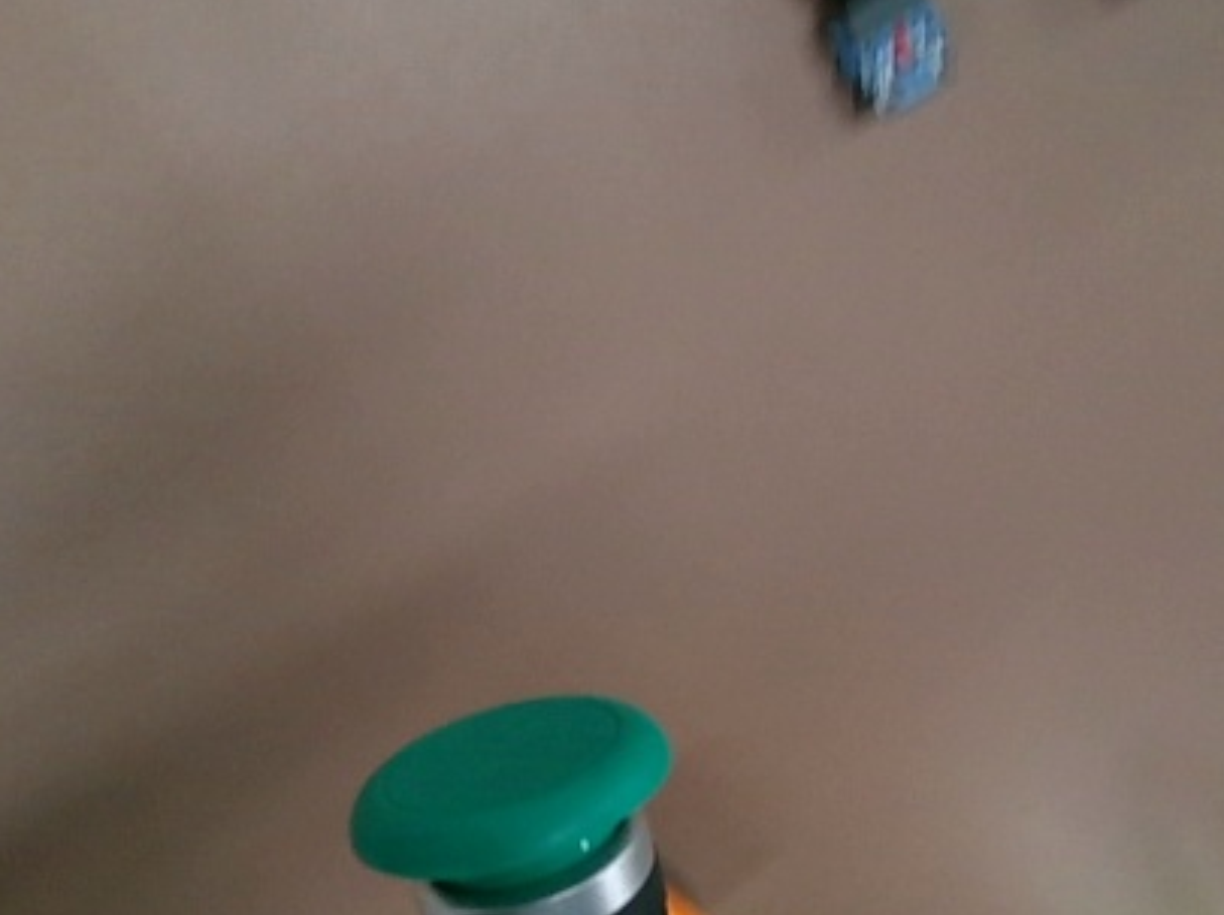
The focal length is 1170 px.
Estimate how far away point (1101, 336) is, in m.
0.51
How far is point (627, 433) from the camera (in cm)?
46.9
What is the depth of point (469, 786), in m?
0.14
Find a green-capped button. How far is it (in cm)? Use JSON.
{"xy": [497, 801], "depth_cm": 13.3}
